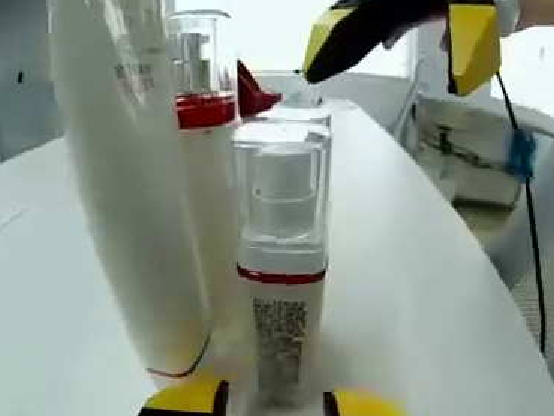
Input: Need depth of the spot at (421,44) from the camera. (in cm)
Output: 194.9 cm
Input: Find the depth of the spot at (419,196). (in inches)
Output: 14.6 in
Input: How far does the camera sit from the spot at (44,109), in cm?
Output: 233.3 cm
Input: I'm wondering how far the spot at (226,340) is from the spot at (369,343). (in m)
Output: 0.082 m
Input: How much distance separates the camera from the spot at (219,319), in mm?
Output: 154 mm
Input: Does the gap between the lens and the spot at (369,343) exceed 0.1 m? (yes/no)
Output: yes
